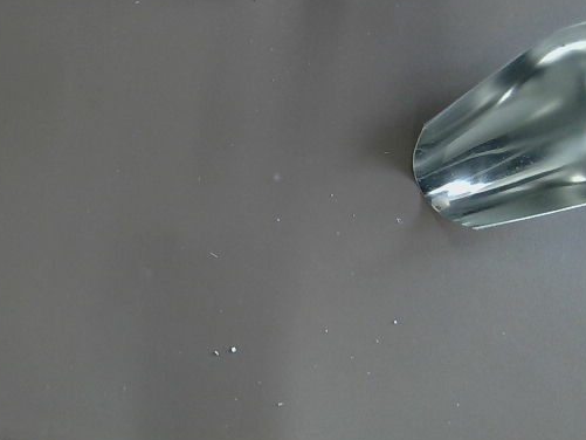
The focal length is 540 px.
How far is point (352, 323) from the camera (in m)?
0.34
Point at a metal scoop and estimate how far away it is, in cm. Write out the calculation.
Position in the image: (533, 130)
Edge pixels: (515, 58), (551, 213)
Size in pixels = √((551 - 515)² + (213 - 58)²) = 159 px
Physical size ≈ 9.3 cm
Distance = focal length · physical size / size in pixels = 540 · 9.3 / 159 = 31.6 cm
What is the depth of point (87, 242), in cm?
35.3
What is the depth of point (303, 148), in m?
0.35
